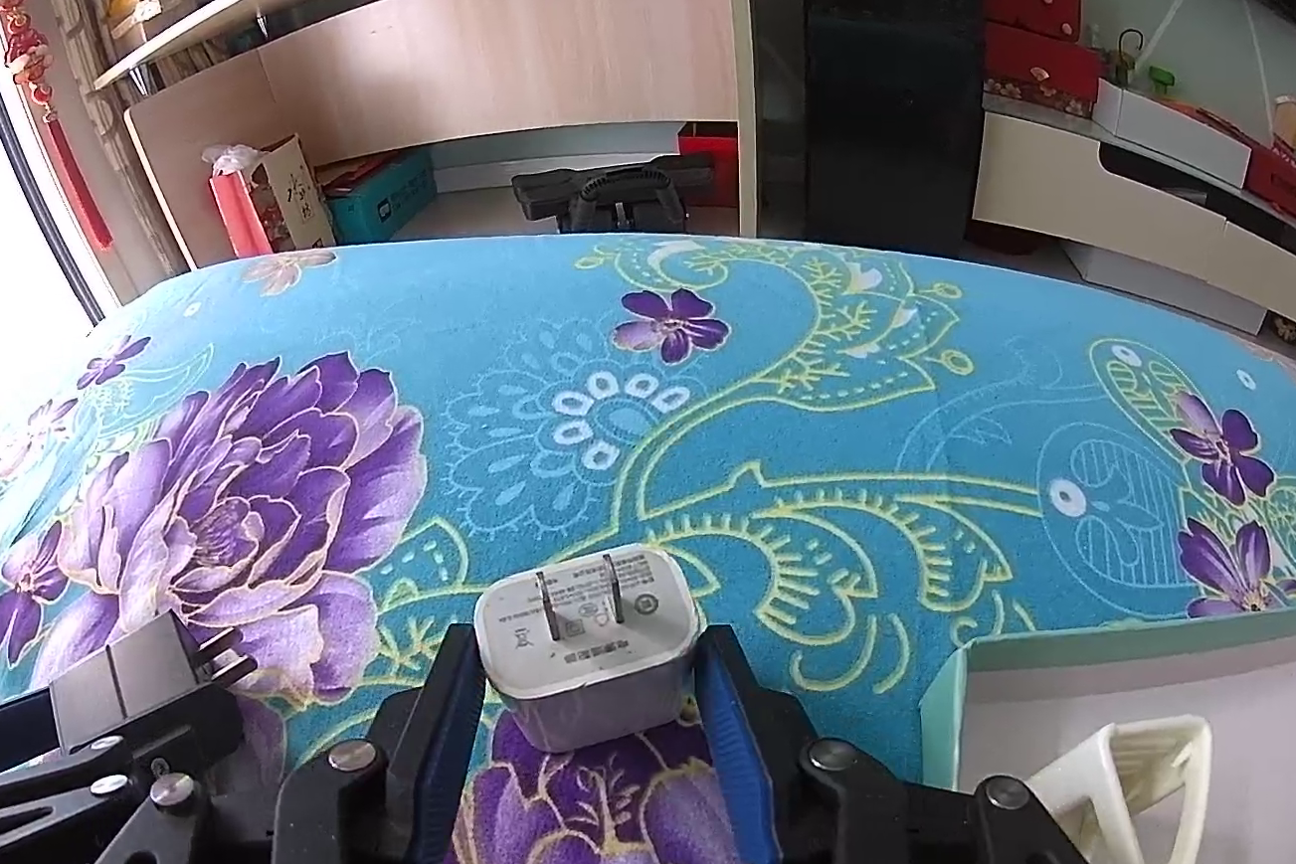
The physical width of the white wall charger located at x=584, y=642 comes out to 41 millimeters.
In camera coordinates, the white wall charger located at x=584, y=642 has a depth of 113 millimeters.
